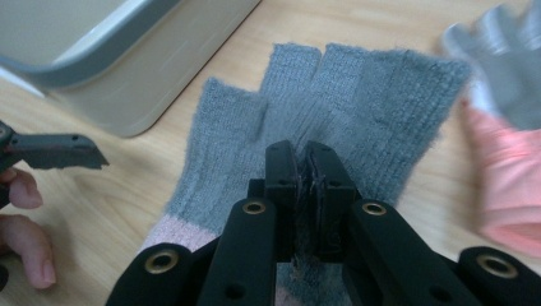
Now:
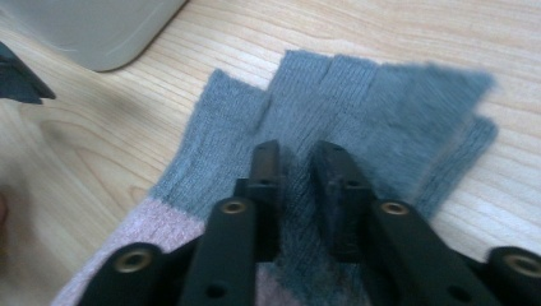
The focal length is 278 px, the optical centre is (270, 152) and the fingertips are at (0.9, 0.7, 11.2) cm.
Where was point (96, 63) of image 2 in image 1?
[123, 133]
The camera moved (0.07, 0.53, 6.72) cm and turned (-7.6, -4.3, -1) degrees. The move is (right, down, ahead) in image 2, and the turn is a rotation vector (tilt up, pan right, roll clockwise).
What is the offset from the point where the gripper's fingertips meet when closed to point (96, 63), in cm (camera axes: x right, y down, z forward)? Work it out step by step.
In image 1: (123, 133)
Lens distortion: small
Corrected for the turn = (123, 133) rotated by (7.6, 4.3, 1) degrees = (147, 94)
Disparity in x = 147 - 96 = 51 px
Pixels from centre = 147 - 270 = -123 px
Depth = (focal length × move right - pixels from centre × move ahead) / disparity = (278 × 0.07 - (-123) × 6.72) / 51 = (19.46 - (-826.56)) / 51 = 846.02 / 51 = 16.6 cm
Right of the camera = (x - centre x) × depth / focal length = (96 - 270) × 16.6 / 278 = -10.4 cm
Down from the camera = (y - centre y) × depth / focal length = (63 - 152) × 16.6 / 278 = -5.3 cm
Offset = (right, down, depth) - fingertips = (-10.4, -5.3, 16.6) - (0.9, 0.7, 11.2) = (-11.3, -6.0, 5.4) cm
Is that point where the fingertips would close? no
